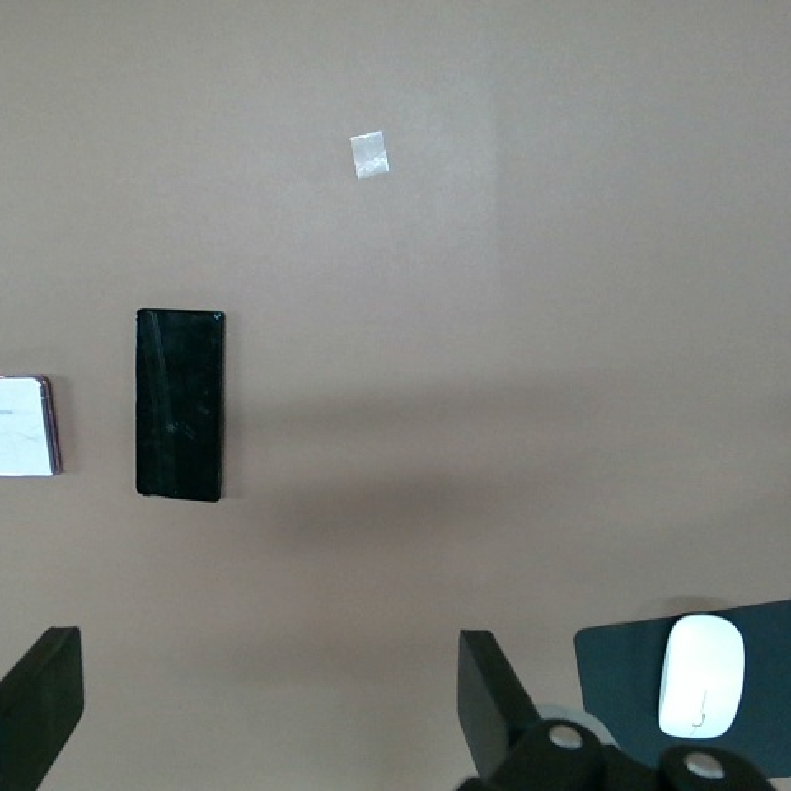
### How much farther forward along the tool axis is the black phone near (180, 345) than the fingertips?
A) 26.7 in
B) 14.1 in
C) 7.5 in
B

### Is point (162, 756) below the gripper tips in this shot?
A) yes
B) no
A

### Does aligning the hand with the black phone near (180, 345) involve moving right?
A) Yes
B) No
B

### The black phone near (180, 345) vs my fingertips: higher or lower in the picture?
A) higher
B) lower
A

